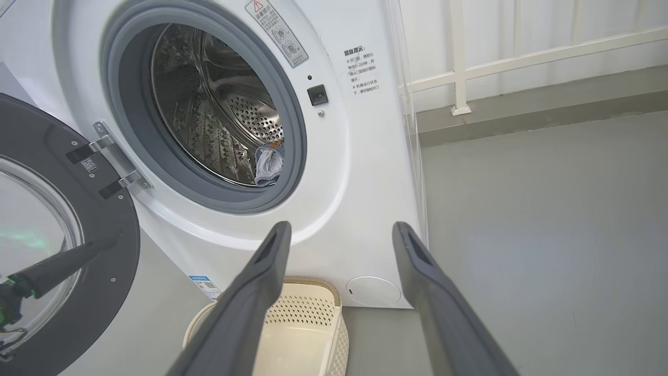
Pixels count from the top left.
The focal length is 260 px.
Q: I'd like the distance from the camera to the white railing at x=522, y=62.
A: 943 mm
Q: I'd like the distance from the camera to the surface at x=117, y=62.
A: 341 mm
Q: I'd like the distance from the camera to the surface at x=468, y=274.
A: 543 mm
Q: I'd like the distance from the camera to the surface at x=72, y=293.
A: 374 mm
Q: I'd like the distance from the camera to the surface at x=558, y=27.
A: 872 mm
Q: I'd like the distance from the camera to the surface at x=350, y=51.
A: 263 mm
